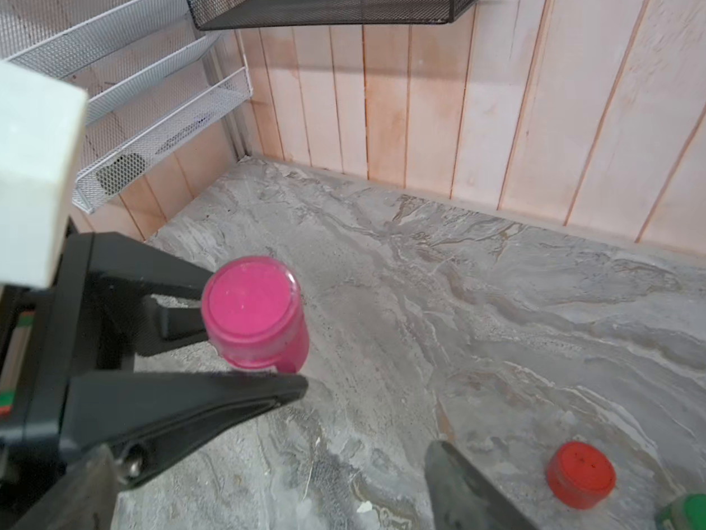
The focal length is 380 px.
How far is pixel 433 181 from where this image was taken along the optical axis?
1.996ft

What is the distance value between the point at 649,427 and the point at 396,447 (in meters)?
0.198

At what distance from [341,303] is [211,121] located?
345 mm

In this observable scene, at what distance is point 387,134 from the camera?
1.958ft

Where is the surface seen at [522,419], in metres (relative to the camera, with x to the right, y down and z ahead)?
(0.140, 0.124, 0.369)

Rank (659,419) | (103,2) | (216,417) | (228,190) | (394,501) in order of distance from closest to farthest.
(216,417) → (394,501) → (659,419) → (103,2) → (228,190)

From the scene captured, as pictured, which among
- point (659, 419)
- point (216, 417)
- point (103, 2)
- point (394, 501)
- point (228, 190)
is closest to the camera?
point (216, 417)

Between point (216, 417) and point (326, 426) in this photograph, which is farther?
point (326, 426)

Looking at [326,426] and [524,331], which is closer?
[326,426]

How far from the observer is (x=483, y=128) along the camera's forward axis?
53.0 cm

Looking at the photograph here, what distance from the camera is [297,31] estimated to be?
0.563 meters

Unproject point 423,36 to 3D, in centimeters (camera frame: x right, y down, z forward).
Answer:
(8.2, -26.8, 48.9)

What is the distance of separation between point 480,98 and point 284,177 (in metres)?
0.334

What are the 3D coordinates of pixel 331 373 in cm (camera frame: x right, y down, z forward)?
(-2.8, 10.7, 40.8)

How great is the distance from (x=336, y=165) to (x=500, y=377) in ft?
1.406

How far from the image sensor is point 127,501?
0.330 meters

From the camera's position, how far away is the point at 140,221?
632 millimetres

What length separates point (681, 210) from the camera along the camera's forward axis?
19.17 inches

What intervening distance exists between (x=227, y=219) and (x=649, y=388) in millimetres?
543

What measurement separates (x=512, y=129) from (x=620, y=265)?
0.185 meters

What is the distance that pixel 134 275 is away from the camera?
11.9 centimetres

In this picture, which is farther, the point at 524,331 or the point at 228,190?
the point at 228,190

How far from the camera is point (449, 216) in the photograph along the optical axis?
21.90 inches
